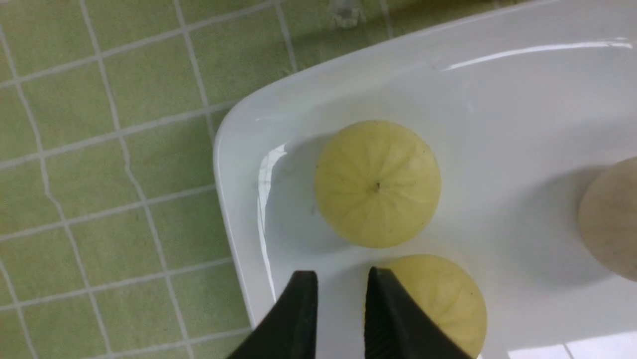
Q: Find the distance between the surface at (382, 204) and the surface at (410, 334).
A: Roughly 9.5 cm.
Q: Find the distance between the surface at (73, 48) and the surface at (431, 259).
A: Roughly 21.2 cm.
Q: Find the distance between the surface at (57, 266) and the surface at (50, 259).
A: Roughly 0.6 cm.
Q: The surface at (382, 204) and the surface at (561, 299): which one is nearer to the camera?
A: The surface at (382, 204).
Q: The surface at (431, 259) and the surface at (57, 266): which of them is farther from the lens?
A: The surface at (57, 266).
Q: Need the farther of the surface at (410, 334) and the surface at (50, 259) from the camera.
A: The surface at (50, 259).
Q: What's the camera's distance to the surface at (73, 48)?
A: Roughly 23.8 cm.
